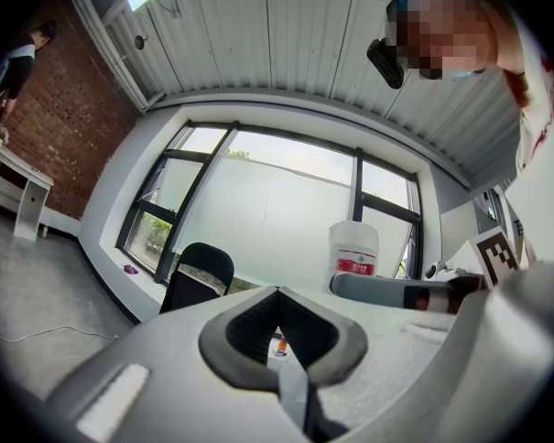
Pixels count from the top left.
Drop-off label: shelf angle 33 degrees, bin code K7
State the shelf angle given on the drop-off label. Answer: The shelf angle is 33 degrees.
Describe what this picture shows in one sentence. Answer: A wide-angle gripper view shows a pale work surface with a container on it, in a room with a large window, a brick wall and people near the edges of the frame.
Could you estimate how far the spot at pixel (184,145) is from the camera (meters)? Roughly is fine. Answer: About 1.7 m.
Depth to the folding chair near (200,264), please. Use meters. Roughly is fine. Answer: 0.9 m or so.
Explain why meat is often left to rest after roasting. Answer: Resting lets the juices settle back into the meat so that it stays moist when sliced.
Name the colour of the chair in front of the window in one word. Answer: Black
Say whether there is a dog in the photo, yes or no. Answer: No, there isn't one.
